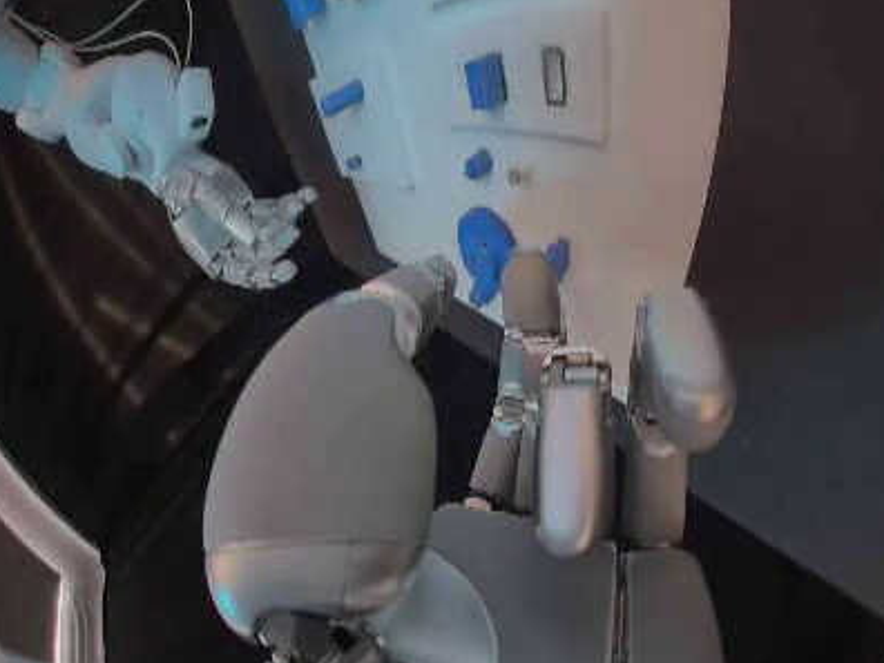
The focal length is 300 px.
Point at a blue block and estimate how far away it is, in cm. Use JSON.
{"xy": [485, 81], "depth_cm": 13.8}
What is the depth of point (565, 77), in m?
0.12
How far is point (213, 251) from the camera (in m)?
0.24
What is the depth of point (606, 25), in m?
0.10
